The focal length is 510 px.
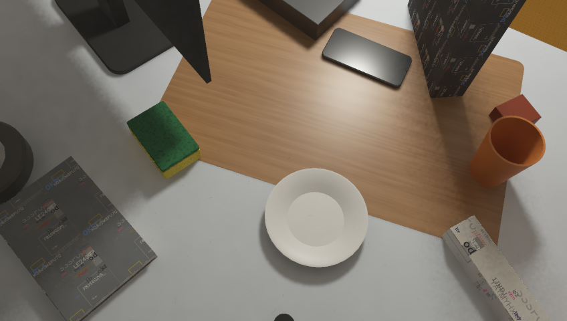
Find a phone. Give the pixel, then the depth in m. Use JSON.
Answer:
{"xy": [367, 57], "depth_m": 0.871}

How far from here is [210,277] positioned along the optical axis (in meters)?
0.713

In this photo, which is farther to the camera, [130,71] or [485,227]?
[130,71]

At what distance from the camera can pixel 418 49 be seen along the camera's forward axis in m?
0.893

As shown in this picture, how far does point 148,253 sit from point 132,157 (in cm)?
16.2

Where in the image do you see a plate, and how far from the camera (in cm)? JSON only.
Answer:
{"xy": [316, 217], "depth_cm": 75.1}

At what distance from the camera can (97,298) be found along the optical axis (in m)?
0.677

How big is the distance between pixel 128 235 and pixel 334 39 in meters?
0.469

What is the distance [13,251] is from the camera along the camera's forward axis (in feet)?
2.297

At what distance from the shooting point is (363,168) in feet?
2.598

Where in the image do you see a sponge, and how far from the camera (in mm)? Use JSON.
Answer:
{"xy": [164, 139], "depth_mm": 761}

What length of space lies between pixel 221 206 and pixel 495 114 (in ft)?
1.504

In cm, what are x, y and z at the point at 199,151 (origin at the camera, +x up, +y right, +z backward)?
(1.4, -12.6, -76.9)

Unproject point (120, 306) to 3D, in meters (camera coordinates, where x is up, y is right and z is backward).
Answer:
(-0.197, -0.220, -0.692)

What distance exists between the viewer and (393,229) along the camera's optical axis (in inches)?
29.67

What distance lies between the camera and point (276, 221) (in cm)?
73.7

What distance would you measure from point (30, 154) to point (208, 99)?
0.278 meters

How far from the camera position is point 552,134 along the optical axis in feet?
2.732

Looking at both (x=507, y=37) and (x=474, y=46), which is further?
(x=507, y=37)

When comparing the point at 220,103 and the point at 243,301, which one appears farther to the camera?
the point at 220,103

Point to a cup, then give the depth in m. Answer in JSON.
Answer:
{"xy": [511, 146], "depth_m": 0.767}
